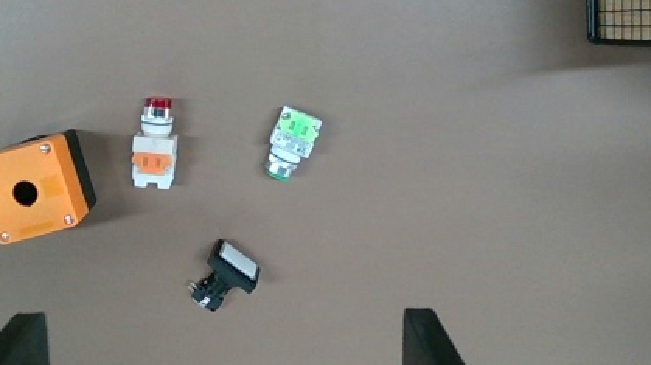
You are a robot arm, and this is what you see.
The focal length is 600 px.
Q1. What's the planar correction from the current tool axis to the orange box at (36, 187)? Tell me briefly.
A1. You'd move 18.9cm left and 4.6cm down.

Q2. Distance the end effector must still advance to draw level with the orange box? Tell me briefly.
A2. About 35.0cm, forward only.

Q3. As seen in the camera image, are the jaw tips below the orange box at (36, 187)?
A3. Yes.

